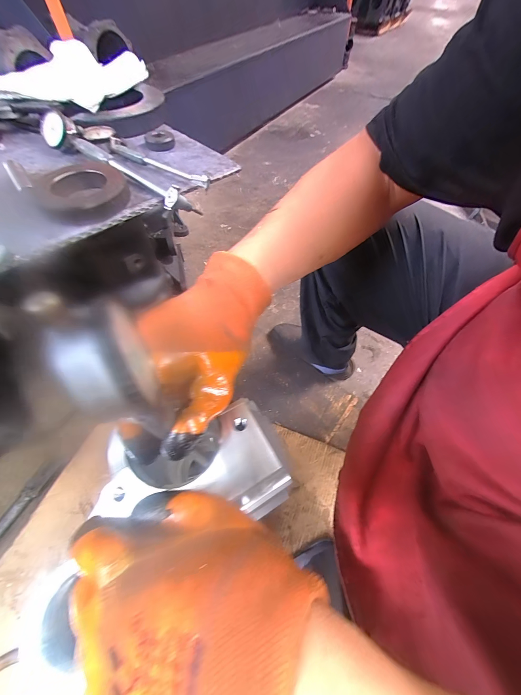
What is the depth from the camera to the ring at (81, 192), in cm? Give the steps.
Edges: (38, 206), (126, 179)
Actual span across the view ≈ 13.0 cm
Span in pixels = √((126 − 38)² + (206 − 179)²) = 92 px
Focal length ≈ 270 px
Depth = focal length × actual span / span in pixels = 270 × 13.0 / 92 = 38.2 cm
